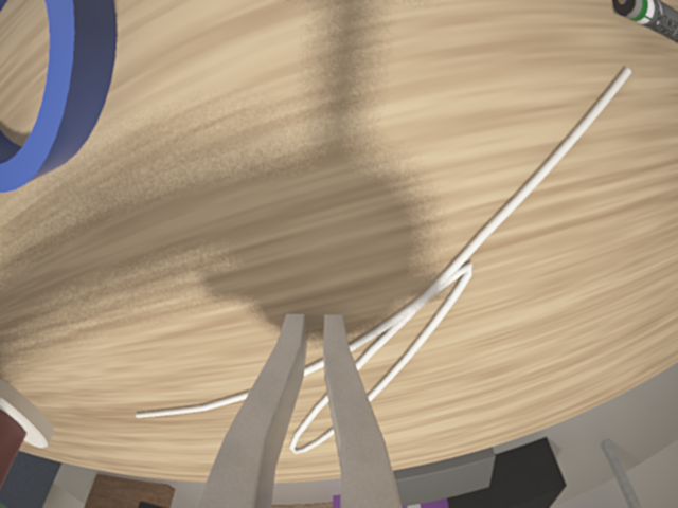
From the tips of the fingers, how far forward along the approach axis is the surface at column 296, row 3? approx. 0.5 cm
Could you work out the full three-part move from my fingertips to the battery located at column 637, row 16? 11.9 cm right, 14.1 cm up and 0.3 cm back
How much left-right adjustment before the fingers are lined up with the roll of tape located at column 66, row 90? 7.2 cm left
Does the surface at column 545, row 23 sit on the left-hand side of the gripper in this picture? no
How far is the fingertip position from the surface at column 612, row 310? approx. 16.5 cm
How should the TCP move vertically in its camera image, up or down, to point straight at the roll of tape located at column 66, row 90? up
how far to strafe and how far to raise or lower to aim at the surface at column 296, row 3 0.3 cm left and 12.4 cm up
